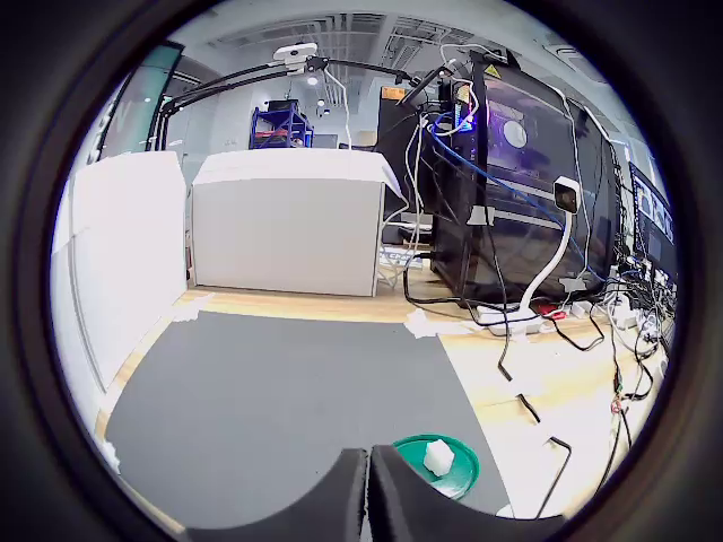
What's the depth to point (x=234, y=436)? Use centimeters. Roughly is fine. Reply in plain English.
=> Point (x=234, y=436) is at a depth of 22 cm.
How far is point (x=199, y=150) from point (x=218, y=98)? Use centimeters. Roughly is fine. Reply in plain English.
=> The vector from point (x=199, y=150) to point (x=218, y=98) has a length of 104 cm.
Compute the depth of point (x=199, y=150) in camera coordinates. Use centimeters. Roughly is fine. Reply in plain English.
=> In this image, the depth of point (x=199, y=150) is roughly 354 cm.
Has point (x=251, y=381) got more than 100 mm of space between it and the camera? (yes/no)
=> Yes.
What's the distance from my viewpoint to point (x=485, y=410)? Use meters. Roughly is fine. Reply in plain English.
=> Along the camera's viewing axis, point (x=485, y=410) is 0.27 m out.
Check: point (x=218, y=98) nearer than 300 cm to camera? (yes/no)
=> No.
